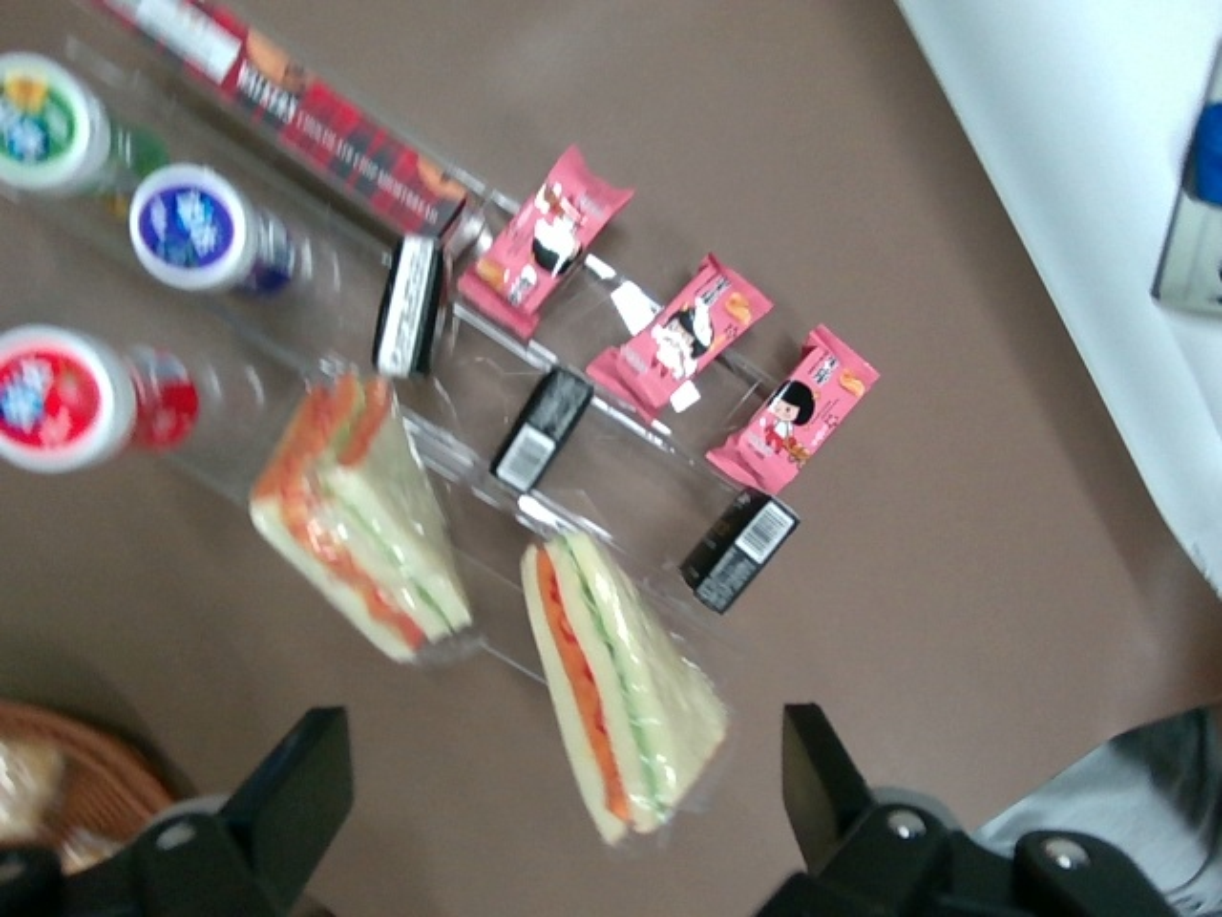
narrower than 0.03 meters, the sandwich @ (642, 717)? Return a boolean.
false
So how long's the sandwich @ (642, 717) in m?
0.140 meters
